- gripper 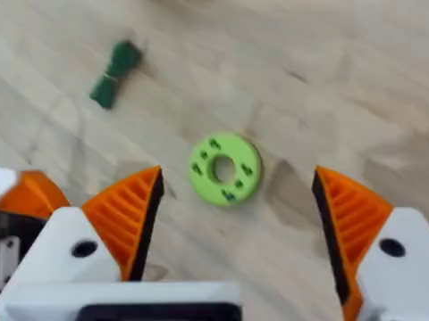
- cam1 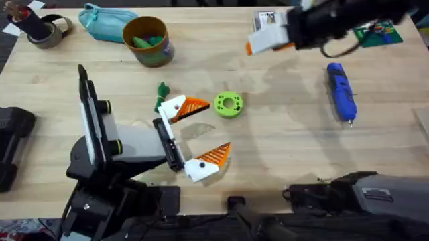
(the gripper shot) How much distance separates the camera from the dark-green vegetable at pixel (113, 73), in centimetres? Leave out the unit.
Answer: 44.6
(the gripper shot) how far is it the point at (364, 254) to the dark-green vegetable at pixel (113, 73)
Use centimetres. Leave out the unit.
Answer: 41.3
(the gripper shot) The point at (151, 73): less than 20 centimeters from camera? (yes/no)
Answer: no
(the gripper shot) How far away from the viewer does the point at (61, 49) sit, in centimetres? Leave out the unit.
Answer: 51.8
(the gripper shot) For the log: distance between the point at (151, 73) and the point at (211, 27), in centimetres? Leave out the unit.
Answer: 10.4
